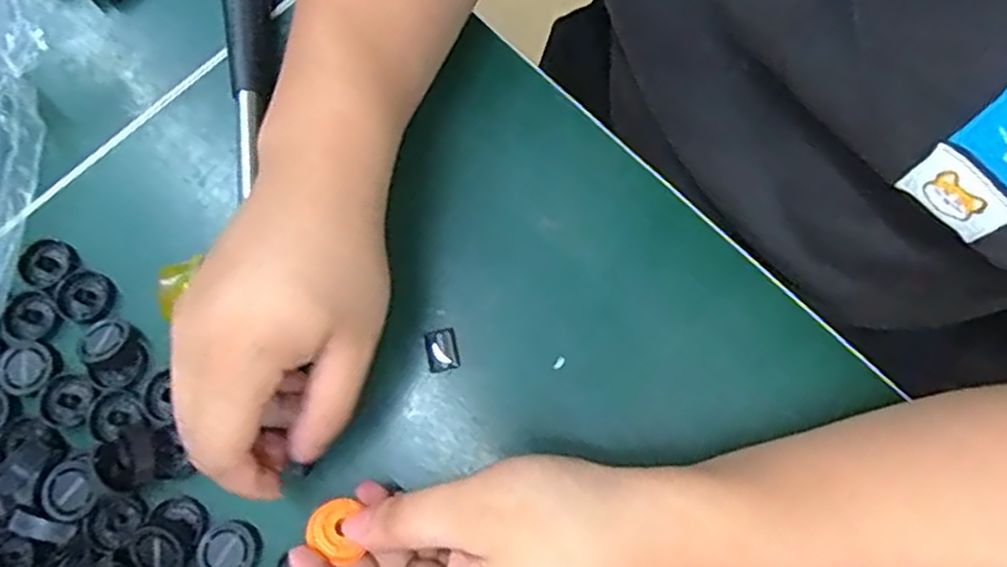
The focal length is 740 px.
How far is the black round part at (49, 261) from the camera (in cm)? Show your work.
Endpoints: (24, 281), (69, 244)
Physical span ≈ 2.9 cm
Apparent span = √((69 − 24)² + (281 − 244)²) = 58 px
Distance = focal length × physical span ÷ apparent span = 740 × 2.9 ÷ 58 = 37.0 cm
